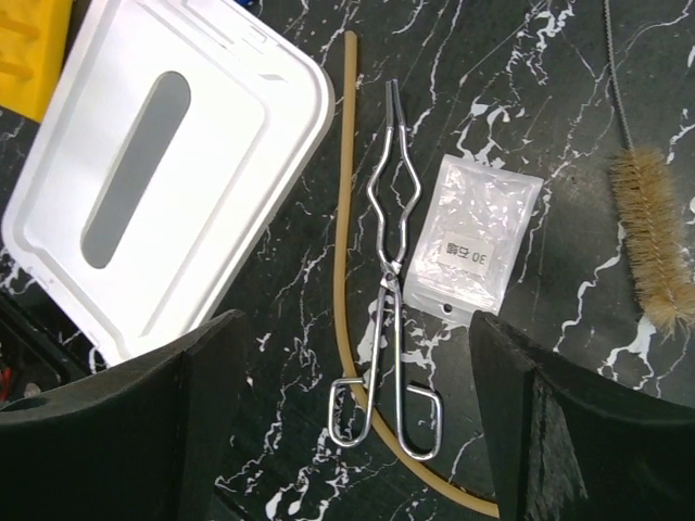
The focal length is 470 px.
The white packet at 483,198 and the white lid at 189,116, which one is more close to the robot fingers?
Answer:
The white packet sits closer.
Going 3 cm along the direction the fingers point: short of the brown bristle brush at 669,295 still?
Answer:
yes
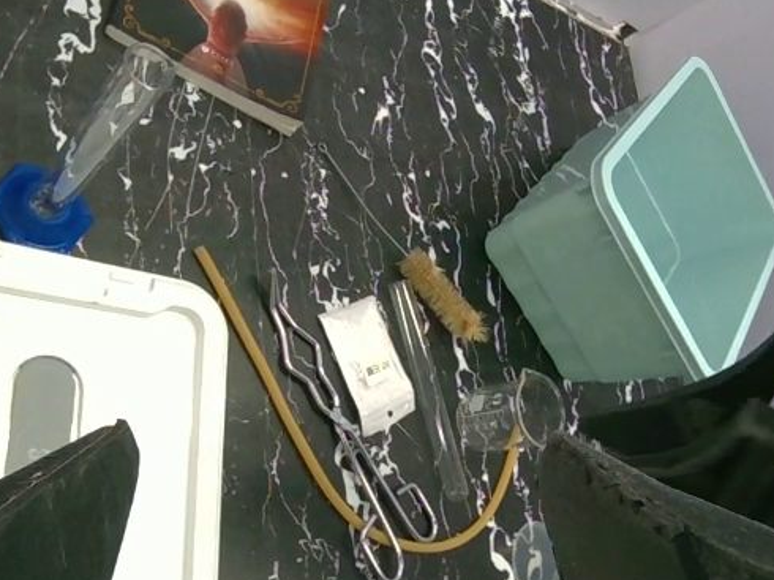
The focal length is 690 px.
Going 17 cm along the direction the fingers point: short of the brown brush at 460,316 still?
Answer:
yes
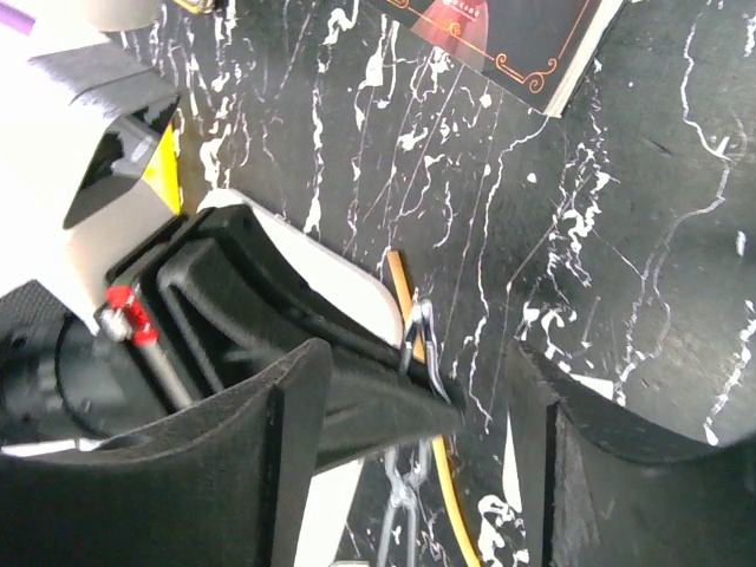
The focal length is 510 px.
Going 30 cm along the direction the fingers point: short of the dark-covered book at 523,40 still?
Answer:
no
